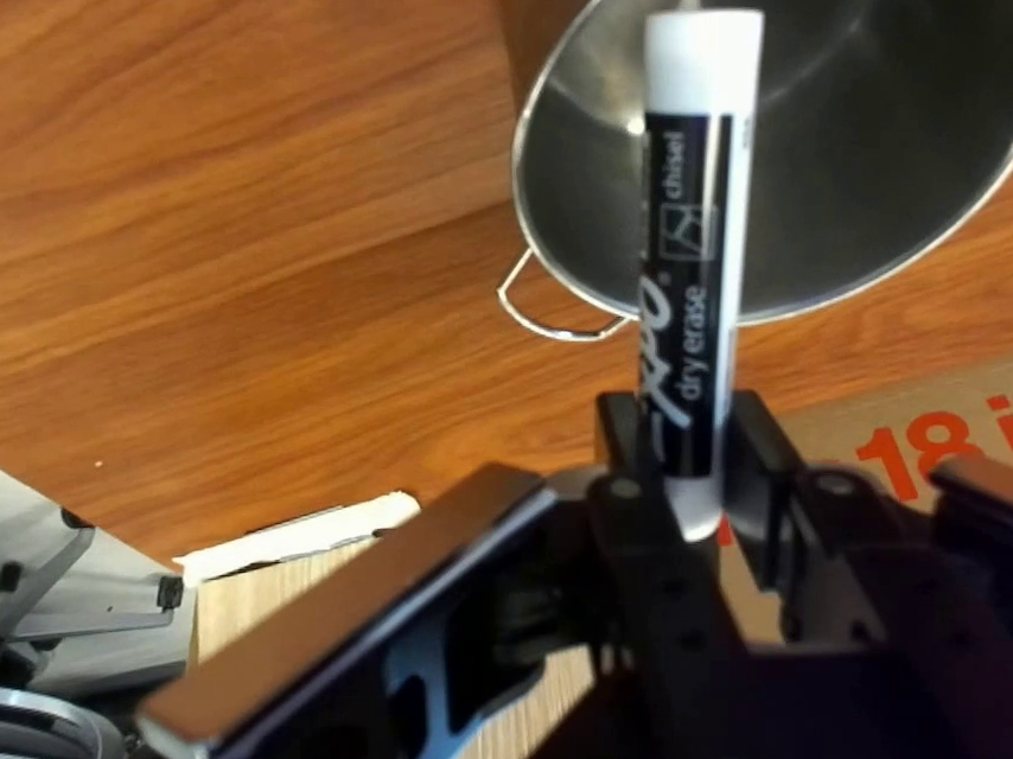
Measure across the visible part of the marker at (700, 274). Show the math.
True size ≈ 1.7 cm
Endpoints: (642, 270), (742, 278)
Size in the image = √((742 - 642)² + (278 - 270)²) = 100 px
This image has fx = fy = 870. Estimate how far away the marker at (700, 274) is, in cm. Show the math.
Distance from the camera = focal length · true size / size in the image = 870 · 1.7 / 100 = 14.8 cm
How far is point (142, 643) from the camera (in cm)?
235.9
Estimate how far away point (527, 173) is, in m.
0.17
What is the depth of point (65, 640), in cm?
229.6
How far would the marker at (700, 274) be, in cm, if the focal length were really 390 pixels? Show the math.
Distance from the camera = focal length · true size / size in the image = 390 · 1.7 / 100 = 6.6 cm
